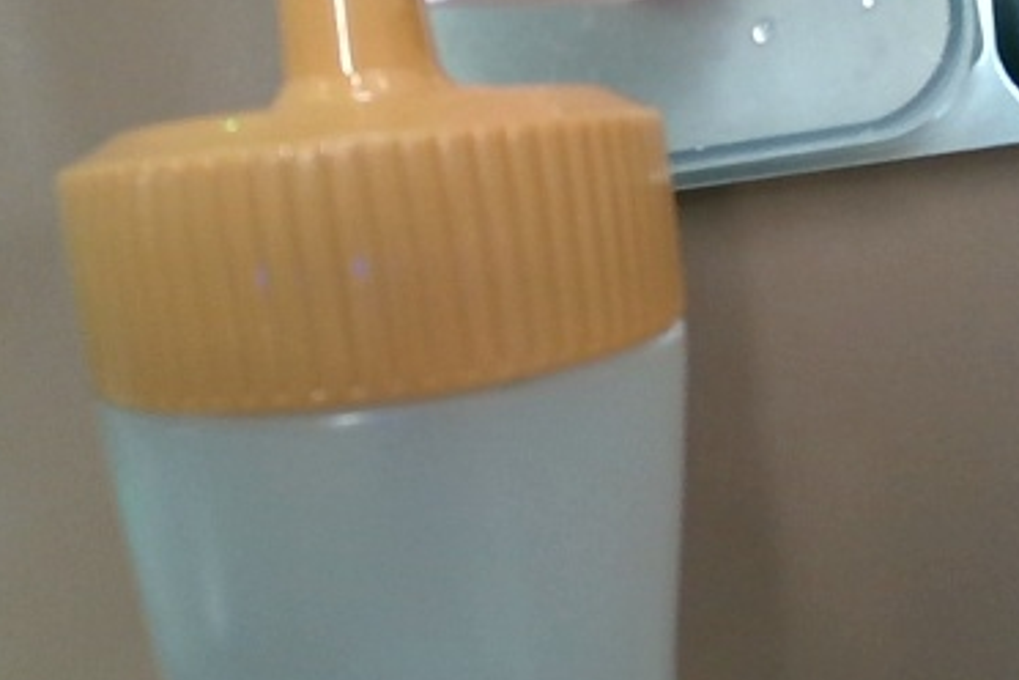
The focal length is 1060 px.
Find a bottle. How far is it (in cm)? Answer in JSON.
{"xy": [384, 300], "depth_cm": 7.4}
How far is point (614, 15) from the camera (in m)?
0.23
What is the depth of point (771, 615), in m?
0.27
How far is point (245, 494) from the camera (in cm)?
7.8
